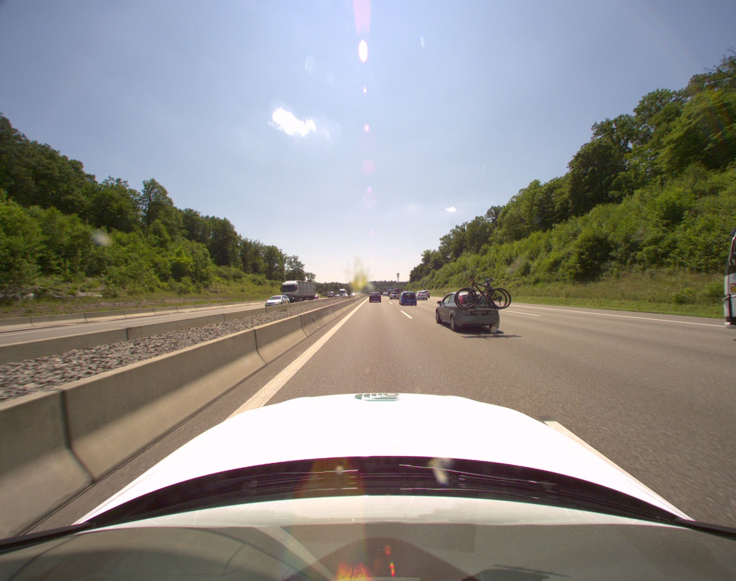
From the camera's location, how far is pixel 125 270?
124 ft

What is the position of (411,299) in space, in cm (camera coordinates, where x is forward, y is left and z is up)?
(2753, -387, -107)

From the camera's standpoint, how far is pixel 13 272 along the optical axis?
24574 mm

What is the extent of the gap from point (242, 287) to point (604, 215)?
69541 millimetres

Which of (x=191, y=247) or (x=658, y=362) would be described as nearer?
(x=658, y=362)

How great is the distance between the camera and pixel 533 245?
44159 millimetres

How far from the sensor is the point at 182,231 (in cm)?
6749

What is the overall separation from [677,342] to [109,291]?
46.2 meters

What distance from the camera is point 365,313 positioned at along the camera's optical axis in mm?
19434

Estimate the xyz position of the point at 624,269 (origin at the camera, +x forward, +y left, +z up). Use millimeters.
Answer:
(24549, -22394, 1678)

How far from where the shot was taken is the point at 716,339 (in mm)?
7581

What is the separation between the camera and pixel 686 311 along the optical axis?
16.0 metres

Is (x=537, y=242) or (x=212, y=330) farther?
(x=537, y=242)

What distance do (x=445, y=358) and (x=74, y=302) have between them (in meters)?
38.4

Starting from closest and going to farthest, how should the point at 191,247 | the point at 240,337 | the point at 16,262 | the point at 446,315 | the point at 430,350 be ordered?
the point at 240,337 → the point at 430,350 → the point at 446,315 → the point at 16,262 → the point at 191,247

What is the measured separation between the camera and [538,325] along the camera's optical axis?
11122mm

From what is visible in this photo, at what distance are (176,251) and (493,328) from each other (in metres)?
55.3

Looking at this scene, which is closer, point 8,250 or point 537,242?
point 8,250

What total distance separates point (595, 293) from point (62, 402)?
103 feet

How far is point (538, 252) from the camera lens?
42.7m

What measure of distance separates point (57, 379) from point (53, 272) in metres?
41.2

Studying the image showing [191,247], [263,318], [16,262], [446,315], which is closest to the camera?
[263,318]

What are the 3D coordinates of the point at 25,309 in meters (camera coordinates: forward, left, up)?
(23.39, 29.58, -1.73)
